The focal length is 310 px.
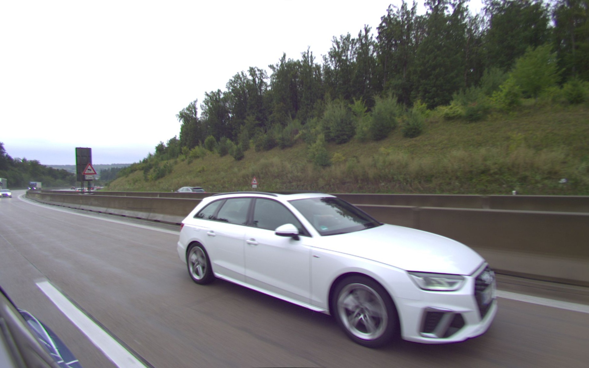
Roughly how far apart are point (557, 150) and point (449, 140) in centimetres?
973

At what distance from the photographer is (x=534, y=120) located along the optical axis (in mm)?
29697

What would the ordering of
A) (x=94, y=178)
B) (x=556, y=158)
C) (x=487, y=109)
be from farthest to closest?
(x=487, y=109) → (x=94, y=178) → (x=556, y=158)

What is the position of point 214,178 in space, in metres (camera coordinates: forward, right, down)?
(54.91, -13.60, -0.85)

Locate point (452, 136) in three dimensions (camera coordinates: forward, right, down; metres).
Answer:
(33.25, 17.65, -4.95)

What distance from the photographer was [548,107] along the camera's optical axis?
3060 centimetres

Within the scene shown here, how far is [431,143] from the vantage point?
33.9 meters

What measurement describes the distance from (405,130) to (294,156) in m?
17.8

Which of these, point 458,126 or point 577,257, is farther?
point 458,126

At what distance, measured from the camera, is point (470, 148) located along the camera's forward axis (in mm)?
29952

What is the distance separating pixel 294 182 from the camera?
132 ft

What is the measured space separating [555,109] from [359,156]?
19632 mm

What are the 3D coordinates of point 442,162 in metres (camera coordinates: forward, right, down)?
(29.92, 14.89, -1.89)

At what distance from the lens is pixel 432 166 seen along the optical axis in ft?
97.0

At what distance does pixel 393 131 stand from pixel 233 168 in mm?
29711

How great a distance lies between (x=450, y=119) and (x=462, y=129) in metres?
3.86

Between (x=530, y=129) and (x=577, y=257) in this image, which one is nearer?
(x=577, y=257)

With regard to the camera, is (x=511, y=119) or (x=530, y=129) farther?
(x=511, y=119)

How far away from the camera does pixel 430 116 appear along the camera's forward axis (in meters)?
47.1

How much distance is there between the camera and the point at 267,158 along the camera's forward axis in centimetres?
5344

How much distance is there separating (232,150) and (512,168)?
167 ft

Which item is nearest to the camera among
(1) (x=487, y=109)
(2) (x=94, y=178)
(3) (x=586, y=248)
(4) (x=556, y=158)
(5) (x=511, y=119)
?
(3) (x=586, y=248)

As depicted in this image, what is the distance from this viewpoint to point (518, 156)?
25000 millimetres
